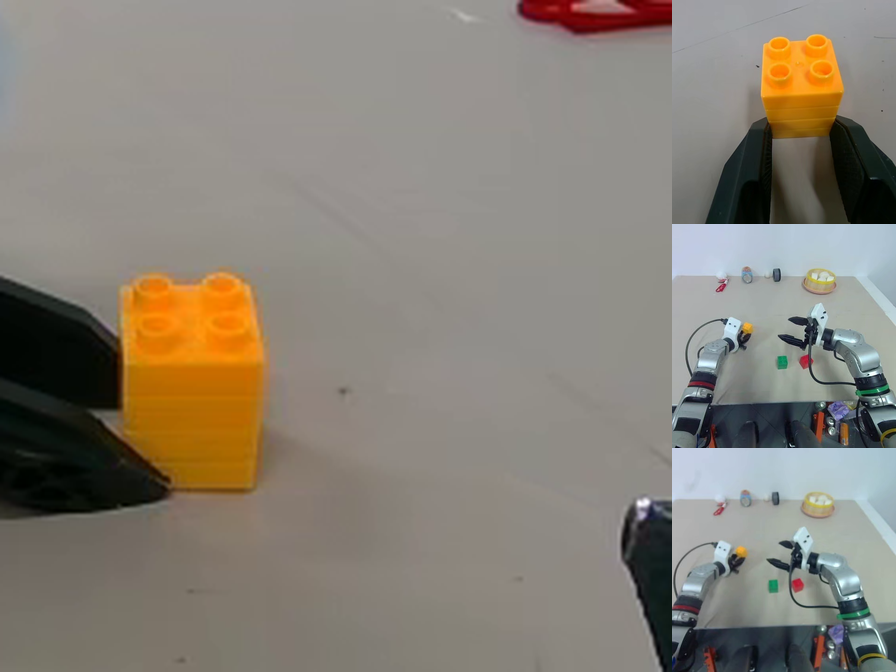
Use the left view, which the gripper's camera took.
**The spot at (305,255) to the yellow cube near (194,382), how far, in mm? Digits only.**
121

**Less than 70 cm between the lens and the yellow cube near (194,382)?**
Yep.

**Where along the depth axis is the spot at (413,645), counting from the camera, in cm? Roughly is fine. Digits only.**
26

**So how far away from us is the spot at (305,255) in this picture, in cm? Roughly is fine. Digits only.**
39

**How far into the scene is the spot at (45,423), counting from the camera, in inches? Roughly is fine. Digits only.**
11

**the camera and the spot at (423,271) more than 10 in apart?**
Yep.

